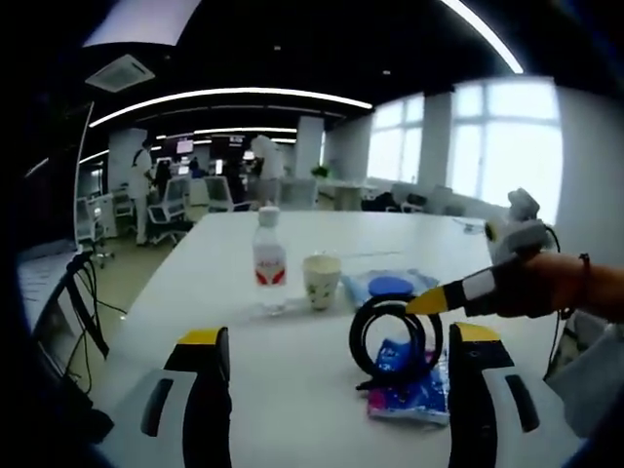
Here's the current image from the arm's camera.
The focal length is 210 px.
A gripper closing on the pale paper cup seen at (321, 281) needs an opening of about 5.5 cm.
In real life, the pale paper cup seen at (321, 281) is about 9.9 cm long.
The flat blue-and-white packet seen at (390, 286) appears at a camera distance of 42.9 cm.
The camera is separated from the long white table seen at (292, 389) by 19.8 cm.
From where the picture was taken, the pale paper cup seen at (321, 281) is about 33.0 cm away.
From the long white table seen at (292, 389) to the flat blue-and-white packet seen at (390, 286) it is 29.9 cm.
